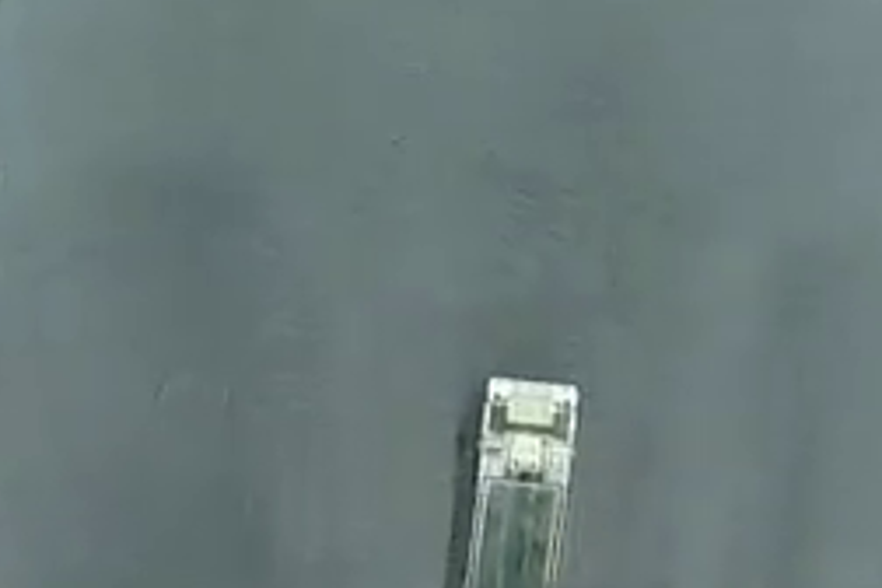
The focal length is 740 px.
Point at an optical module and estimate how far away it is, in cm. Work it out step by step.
Location: (516, 516)
Edge pixels: (466, 544), (560, 554)
Size in pixels = sqrt((560 - 466)^2 + (554 - 544)^2) = 95 px
Actual size ≈ 1.6 cm
Depth = focal length * actual size / size in pixels = 740 * 1.6 / 95 = 12.5 cm
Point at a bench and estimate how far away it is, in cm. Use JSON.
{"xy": [841, 148], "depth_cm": 12.7}
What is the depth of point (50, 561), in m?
0.124
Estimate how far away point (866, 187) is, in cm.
12.6
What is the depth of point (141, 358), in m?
0.127
